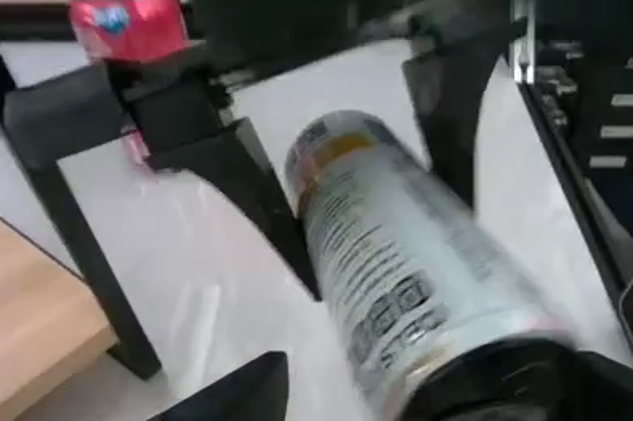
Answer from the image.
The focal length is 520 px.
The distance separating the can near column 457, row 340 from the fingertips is 14 mm.
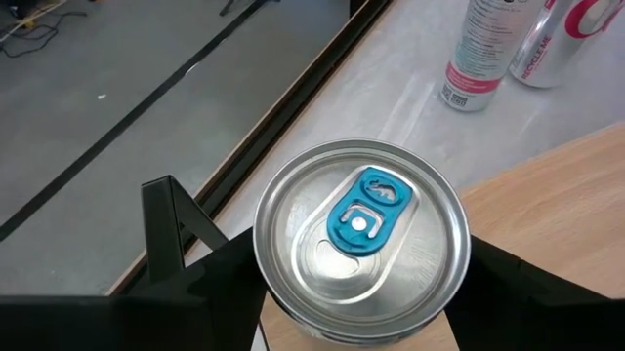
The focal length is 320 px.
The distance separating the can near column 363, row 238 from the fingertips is 30 mm.
